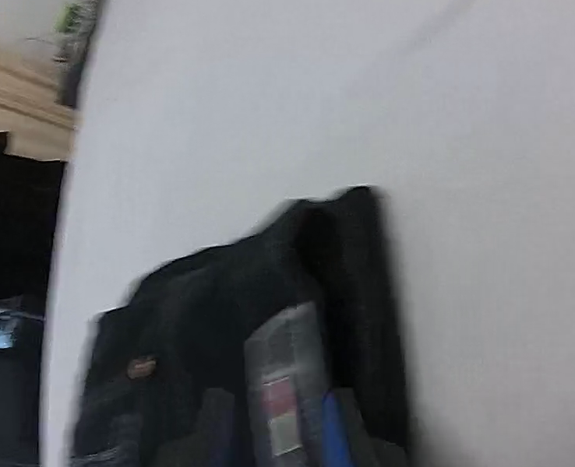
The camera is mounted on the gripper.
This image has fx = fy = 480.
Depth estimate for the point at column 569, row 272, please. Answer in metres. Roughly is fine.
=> 0.11 m.
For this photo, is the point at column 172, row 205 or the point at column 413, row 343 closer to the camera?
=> The point at column 413, row 343.
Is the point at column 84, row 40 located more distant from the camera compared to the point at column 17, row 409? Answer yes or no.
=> Yes.
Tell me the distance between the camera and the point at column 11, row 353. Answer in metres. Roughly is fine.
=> 1.33 m.
